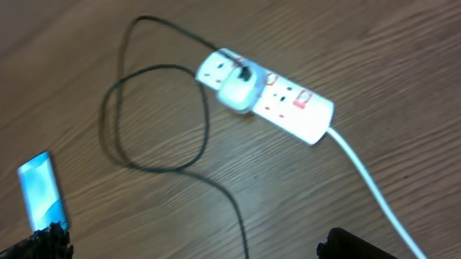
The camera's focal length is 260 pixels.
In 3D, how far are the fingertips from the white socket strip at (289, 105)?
about 313 mm
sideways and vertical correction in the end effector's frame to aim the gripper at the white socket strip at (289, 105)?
123 mm right, then 31 mm down
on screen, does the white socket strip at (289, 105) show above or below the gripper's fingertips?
above
